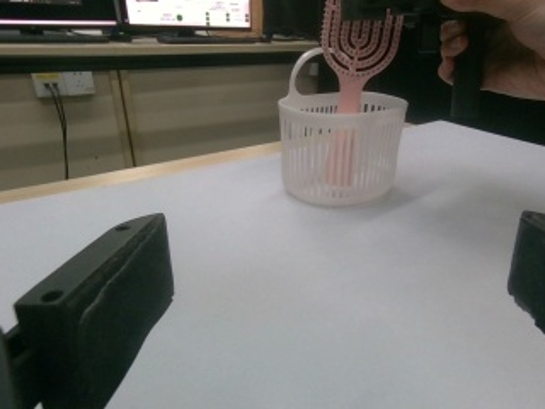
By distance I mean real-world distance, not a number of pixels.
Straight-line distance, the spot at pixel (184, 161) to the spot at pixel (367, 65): 0.29 m.
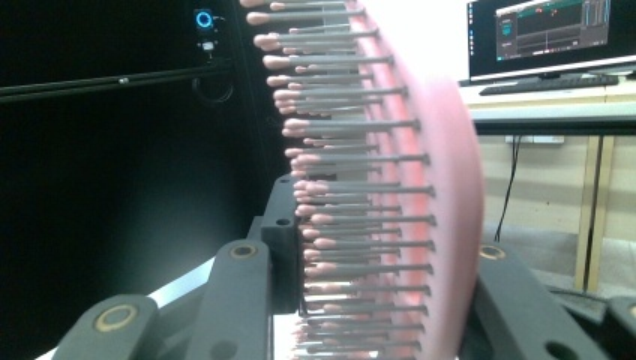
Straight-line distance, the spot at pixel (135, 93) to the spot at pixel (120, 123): 0.13 m.
